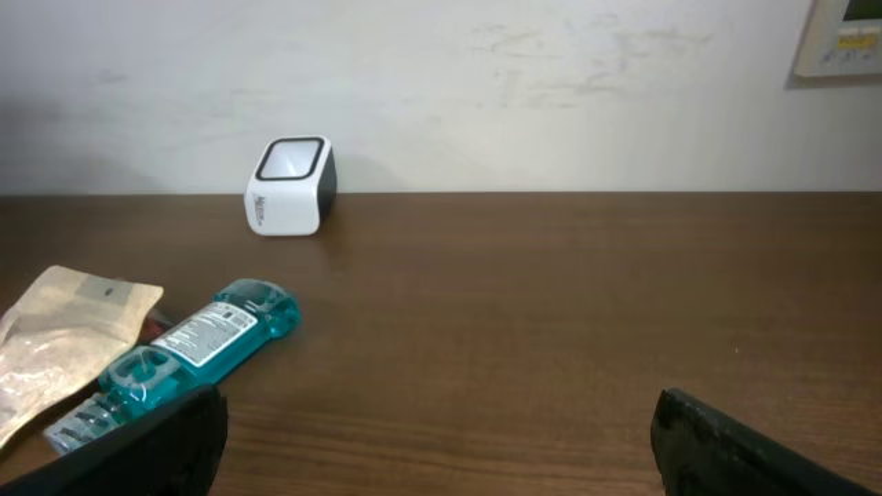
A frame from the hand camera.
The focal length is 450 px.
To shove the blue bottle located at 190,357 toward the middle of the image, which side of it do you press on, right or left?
left
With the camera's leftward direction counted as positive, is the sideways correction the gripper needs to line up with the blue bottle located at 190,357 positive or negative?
positive
